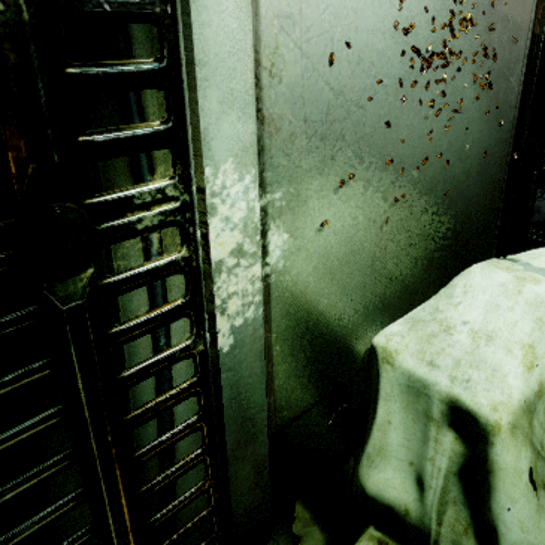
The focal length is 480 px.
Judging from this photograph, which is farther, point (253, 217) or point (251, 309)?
point (251, 309)

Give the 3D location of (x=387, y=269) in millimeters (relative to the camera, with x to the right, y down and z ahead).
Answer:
(445, -13, 1810)

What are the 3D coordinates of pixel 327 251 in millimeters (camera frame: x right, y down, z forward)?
(181, -70, 1530)

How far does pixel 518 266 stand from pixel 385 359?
0.53 m

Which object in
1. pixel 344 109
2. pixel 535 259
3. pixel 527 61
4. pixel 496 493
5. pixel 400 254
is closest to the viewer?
pixel 496 493

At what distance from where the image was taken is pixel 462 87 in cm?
171

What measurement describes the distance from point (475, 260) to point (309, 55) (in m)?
1.58

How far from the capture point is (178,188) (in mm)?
1098

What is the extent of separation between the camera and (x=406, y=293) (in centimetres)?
198

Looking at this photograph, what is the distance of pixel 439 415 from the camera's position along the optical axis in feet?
4.29

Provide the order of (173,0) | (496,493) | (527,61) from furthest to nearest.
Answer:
1. (527,61)
2. (496,493)
3. (173,0)

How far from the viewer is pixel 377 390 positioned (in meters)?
1.47

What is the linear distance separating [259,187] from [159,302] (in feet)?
1.23

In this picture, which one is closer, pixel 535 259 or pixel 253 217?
pixel 253 217

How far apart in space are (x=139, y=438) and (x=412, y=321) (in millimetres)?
815

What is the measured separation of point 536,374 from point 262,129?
0.99 m

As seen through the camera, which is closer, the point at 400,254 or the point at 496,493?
the point at 496,493

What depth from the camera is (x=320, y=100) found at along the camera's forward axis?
4.16 ft

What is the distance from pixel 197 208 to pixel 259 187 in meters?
0.18

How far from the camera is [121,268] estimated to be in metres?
1.09

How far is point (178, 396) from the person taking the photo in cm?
134

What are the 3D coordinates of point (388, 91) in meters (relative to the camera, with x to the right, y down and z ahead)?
(0.37, -0.58, 1.44)

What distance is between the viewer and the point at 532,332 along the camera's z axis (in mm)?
1306
